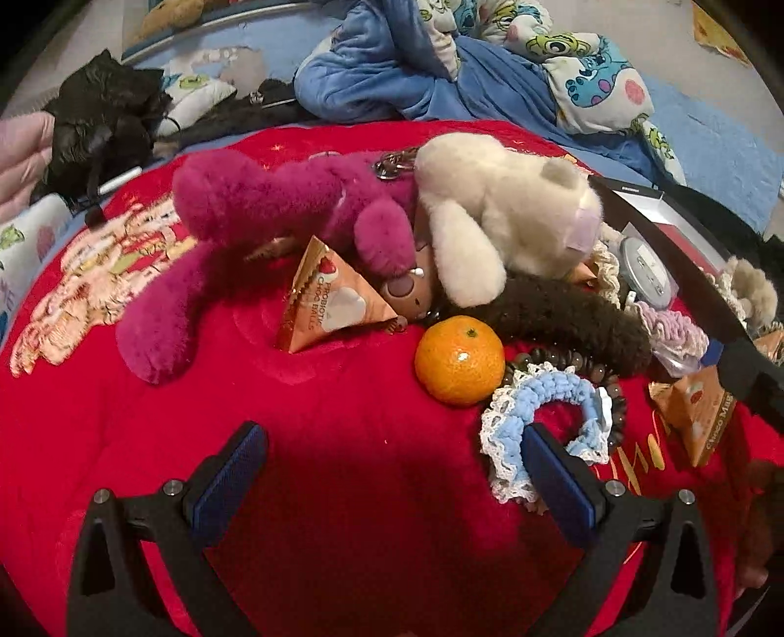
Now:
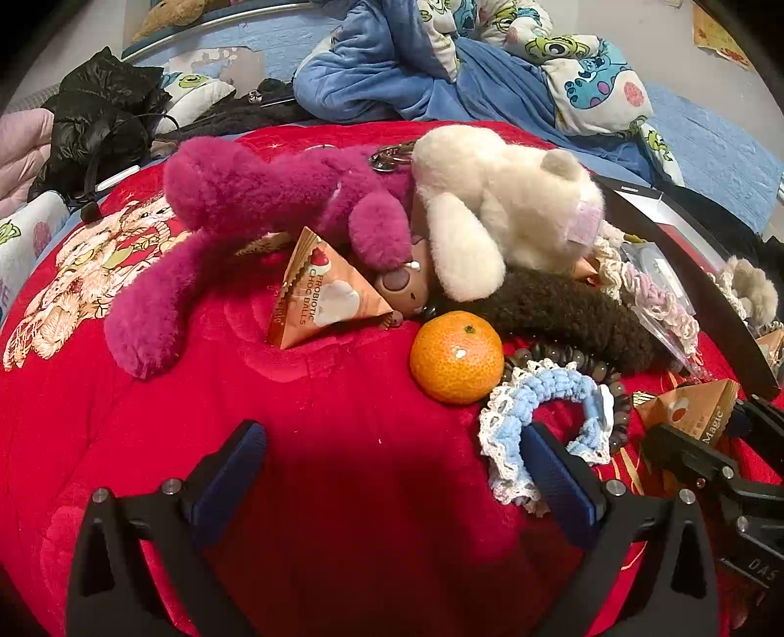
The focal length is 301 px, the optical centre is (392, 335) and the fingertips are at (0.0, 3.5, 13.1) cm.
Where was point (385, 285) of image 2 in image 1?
[390, 292]
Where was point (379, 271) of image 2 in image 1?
[385, 278]
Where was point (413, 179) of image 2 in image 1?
[416, 186]
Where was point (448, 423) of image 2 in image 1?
[450, 423]
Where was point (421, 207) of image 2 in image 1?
[424, 213]
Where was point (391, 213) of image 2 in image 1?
[395, 221]
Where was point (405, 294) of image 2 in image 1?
[409, 300]
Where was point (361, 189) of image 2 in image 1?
[366, 197]
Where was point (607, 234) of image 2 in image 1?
[607, 237]
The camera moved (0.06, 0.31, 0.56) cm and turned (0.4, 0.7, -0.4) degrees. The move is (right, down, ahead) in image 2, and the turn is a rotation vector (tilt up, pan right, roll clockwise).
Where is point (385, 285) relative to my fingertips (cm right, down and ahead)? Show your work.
Match in image 1: (390, 292)
Lens distortion: small
With the camera's turn undone = (390, 292) rotated by (-0.4, -0.7, 0.4) degrees = (387, 294)
Shift in y = 294 - 285 = 9 px, too small to triangulate
Depth by eye ~ 13.7 cm
Right of the camera = (x - centre x) * depth / focal length = (385 - 392) * 13.7 / 301 = -0.3 cm
Down from the camera = (y - centre y) * depth / focal length = (285 - 335) * 13.7 / 301 = -2.3 cm
From the fingertips = (right, down, depth) - fingertips = (-0.3, -2.3, 13.7) - (0.0, 3.5, 13.1) = (-0.3, -5.8, 0.6) cm
Would closing now pinch that exact spot? no
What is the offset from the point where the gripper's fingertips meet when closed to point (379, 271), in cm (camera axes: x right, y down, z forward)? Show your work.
Match in image 1: (385, 278)
Lens distortion: small
With the camera's turn undone = (385, 278) rotated by (-0.4, -0.7, 0.4) degrees = (382, 280)
Shift in y = 280 - 271 = 9 px, too small to triangulate
Depth by eye ~ 13.7 cm
Right of the camera = (x - centre x) * depth / focal length = (379 - 392) * 13.7 / 301 = -0.6 cm
Down from the camera = (y - centre y) * depth / focal length = (271 - 335) * 13.7 / 301 = -2.9 cm
From the fingertips = (right, down, depth) - fingertips = (-0.6, -2.9, 13.7) - (0.0, 3.5, 13.1) = (-0.6, -6.4, 0.6) cm
Would closing now pinch that exact spot? no
